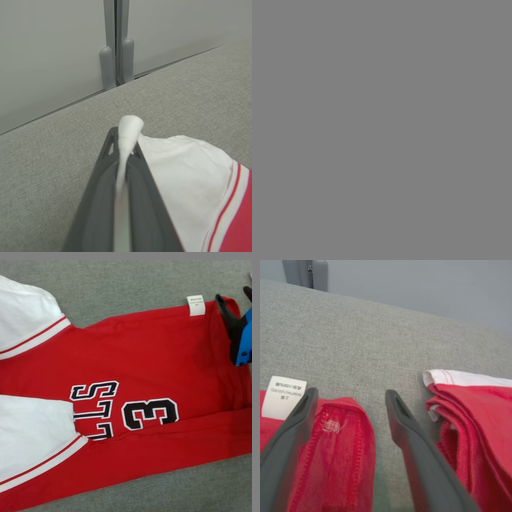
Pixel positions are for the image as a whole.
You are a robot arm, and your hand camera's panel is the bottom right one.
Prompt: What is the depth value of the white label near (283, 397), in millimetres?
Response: Roughly 112 millimetres.

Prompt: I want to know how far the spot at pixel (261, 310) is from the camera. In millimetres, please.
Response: Somewhere near 152 millimetres.

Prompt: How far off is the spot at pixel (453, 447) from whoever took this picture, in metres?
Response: Around 0.114 metres.

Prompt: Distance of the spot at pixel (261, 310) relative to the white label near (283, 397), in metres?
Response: Straight line: 0.107 metres.

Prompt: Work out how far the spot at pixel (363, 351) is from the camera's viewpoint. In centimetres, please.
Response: That's 16.5 centimetres.

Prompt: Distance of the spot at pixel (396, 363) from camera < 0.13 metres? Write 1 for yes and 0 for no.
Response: 0

